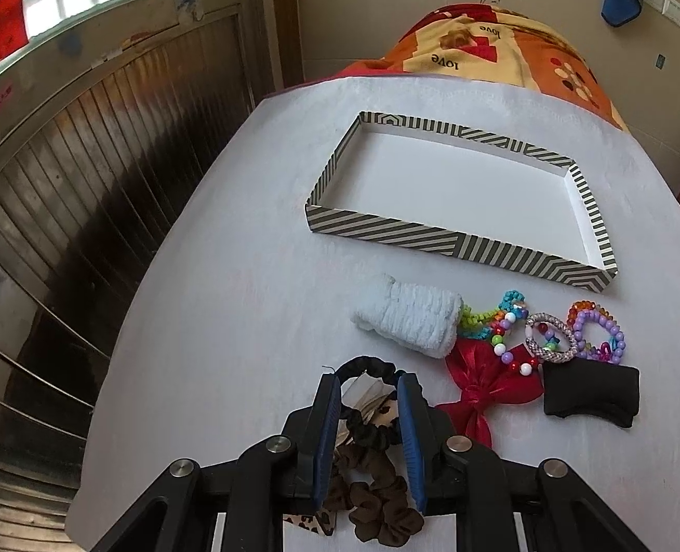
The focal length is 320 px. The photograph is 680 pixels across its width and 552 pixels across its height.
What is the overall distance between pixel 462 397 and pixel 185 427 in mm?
217

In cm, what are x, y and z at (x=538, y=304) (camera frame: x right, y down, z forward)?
(18.8, 2.5, 26.2)

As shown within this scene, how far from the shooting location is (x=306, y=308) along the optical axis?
0.28 metres

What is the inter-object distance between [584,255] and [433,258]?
0.20 meters

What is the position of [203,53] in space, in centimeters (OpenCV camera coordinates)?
(-26.2, -41.4, 44.8)

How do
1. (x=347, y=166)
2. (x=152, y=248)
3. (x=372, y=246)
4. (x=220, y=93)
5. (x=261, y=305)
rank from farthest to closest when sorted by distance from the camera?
(x=220, y=93), (x=152, y=248), (x=347, y=166), (x=372, y=246), (x=261, y=305)

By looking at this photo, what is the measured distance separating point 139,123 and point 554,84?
0.73 m

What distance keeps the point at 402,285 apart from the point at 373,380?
75 mm

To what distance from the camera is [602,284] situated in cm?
25.1

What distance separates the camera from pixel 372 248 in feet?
1.02

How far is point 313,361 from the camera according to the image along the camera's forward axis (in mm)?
246

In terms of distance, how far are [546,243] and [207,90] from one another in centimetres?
61.9

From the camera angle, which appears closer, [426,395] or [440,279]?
[426,395]

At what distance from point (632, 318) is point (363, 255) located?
313 mm

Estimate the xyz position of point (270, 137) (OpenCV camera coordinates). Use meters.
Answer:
(-0.110, -0.214, 0.453)

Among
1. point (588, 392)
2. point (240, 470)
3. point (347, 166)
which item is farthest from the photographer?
point (347, 166)

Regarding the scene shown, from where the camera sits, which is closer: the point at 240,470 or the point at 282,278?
the point at 240,470

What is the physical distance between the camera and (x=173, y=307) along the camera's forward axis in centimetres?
28.4

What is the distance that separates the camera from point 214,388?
23.5cm

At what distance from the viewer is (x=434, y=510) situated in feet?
0.19

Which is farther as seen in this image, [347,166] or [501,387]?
[347,166]

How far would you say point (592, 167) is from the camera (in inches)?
15.60

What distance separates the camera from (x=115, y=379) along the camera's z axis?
240 mm
